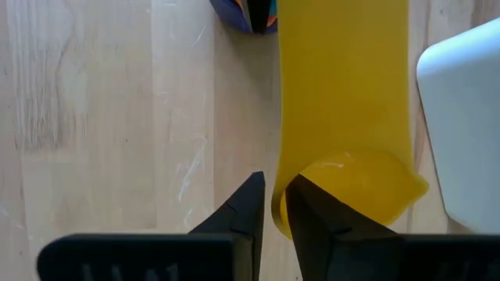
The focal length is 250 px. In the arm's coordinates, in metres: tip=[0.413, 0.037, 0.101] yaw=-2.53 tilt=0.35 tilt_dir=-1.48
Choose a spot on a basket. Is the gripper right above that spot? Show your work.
Basket: at (469, 117)
Going straight down, the gripper lands at: (242, 160)
Gap right in the picture ≈ 0.168 m
Gap up in the picture ≈ 0.035 m
Picture right, in the arm's axes = (cos(yaw), sin(yaw)) = (cos(-2.53), sin(-2.53)) = (-0.819, -0.574)
Picture up, in the arm's axes = (-sin(yaw), cos(yaw)) = (0.574, -0.819)
Move = gap right · picture right + gap up · picture up = 0.168 · (-0.819, -0.574) + 0.035 · (0.574, -0.819) = (-0.118, -0.125) m
New position = tip + move = (0.413, 0.037) + (-0.118, -0.125) = (0.295, -0.088) m
Length of the move = √((-0.118)² + (-0.125)²) = 0.172 m
Lined up (within 0.02 m)? 0.172 ≥ 0.02, so no
